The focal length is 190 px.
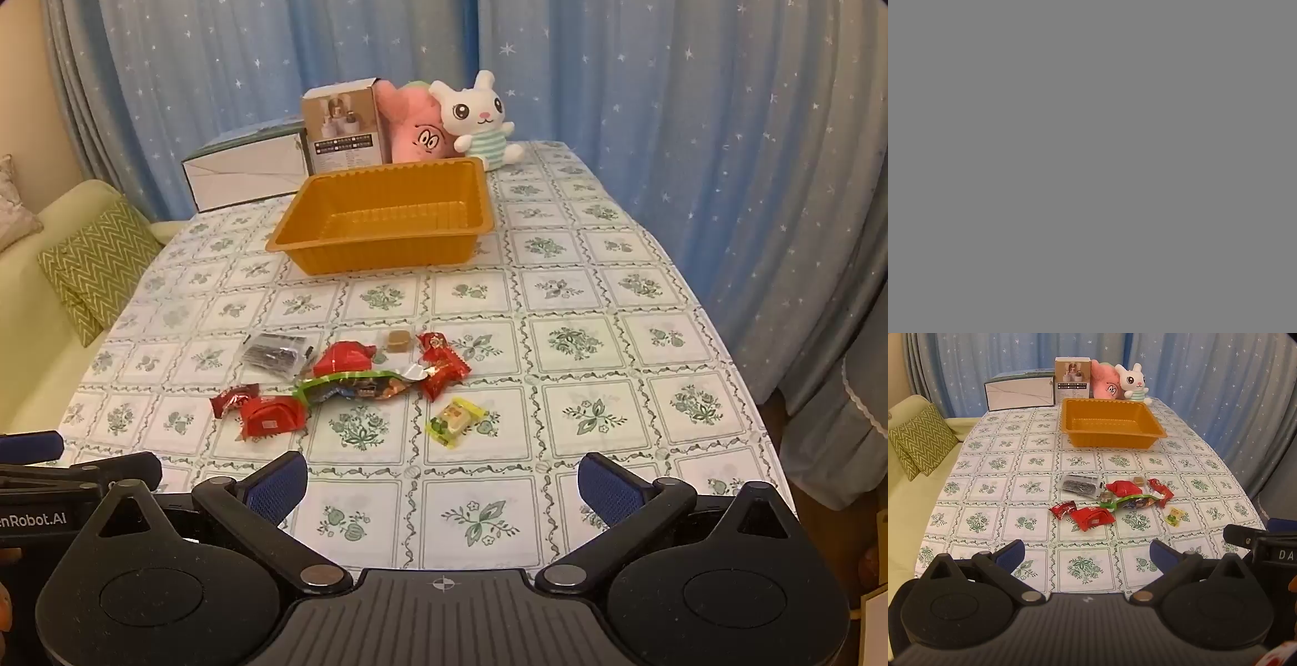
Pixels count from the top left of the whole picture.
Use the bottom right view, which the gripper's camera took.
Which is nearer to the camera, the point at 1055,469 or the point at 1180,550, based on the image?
the point at 1180,550

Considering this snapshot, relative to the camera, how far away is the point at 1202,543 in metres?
0.311

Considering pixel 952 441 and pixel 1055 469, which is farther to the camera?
pixel 952 441

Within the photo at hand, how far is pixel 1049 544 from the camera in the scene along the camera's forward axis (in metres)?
0.303

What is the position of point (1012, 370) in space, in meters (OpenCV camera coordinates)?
(-0.418, -0.694, 0.838)

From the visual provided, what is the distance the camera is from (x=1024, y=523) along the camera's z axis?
32.8 cm

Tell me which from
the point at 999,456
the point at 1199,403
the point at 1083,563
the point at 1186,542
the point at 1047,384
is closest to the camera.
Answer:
the point at 1083,563

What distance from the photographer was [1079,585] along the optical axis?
0.262 metres

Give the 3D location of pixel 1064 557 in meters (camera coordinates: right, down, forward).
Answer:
(-0.037, 0.099, 0.290)

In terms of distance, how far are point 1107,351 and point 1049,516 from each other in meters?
0.791

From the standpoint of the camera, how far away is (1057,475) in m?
0.413

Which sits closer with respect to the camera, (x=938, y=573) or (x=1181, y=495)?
(x=938, y=573)

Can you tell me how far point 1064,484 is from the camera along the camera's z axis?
37.3 centimetres

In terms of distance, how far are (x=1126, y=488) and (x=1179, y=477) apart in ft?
0.607

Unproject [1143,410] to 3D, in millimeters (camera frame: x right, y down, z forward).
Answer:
(180, -273, 552)

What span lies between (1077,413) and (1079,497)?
1.083 feet

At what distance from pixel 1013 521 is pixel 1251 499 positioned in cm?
154.8

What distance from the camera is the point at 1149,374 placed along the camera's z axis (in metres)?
0.761

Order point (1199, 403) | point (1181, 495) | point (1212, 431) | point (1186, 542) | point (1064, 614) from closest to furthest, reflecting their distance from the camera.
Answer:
point (1064, 614)
point (1186, 542)
point (1181, 495)
point (1199, 403)
point (1212, 431)

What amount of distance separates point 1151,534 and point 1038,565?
20.2cm

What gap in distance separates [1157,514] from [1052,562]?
214mm

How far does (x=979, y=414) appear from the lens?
1085 mm

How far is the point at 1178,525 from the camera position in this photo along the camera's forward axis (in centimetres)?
34.0
